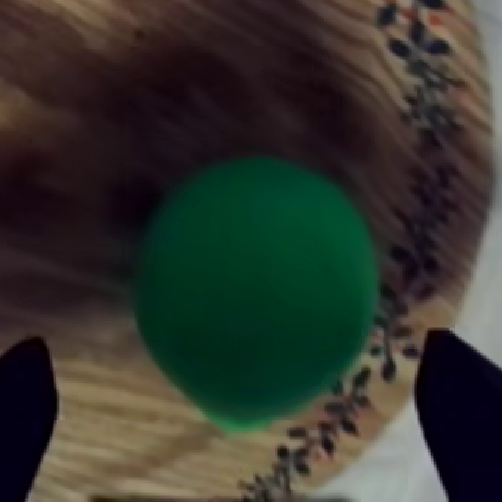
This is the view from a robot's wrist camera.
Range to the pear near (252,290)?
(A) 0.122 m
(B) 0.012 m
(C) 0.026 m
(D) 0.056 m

(A)

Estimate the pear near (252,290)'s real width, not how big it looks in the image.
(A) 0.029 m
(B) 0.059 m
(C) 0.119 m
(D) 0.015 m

(B)

